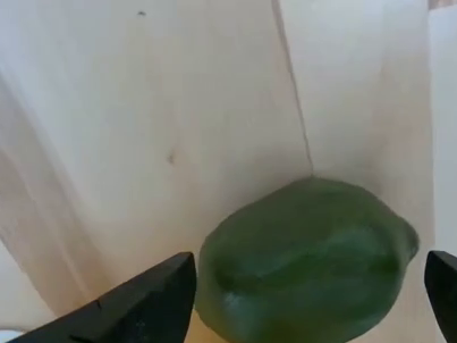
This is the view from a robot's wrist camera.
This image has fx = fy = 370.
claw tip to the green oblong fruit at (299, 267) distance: 0.4 centimeters
